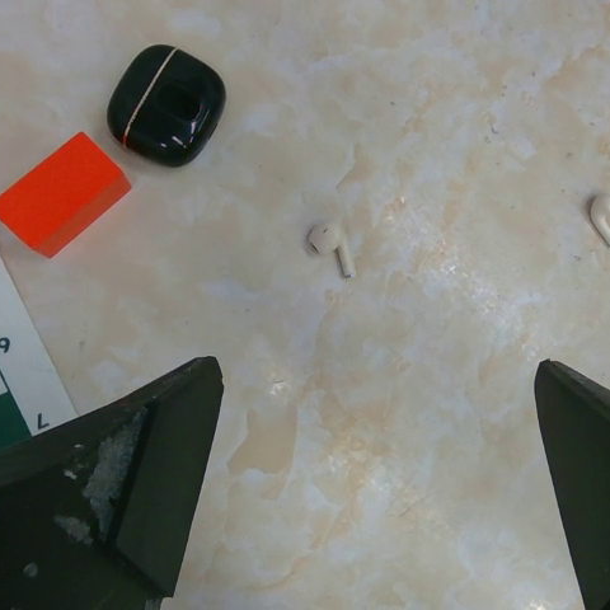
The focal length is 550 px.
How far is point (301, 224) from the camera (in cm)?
28.2
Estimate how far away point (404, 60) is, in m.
0.30
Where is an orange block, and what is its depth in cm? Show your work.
Position in the image: (74, 184)
Edge pixels: (16, 233), (107, 158)
Span in the image = √((107 − 16)² + (233 − 158)²) = 118 px
True span ≈ 4.9 cm
Depth = focal length × true span ÷ span in the image = 550 × 4.9 ÷ 118 = 22.8 cm
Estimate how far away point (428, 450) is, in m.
0.29
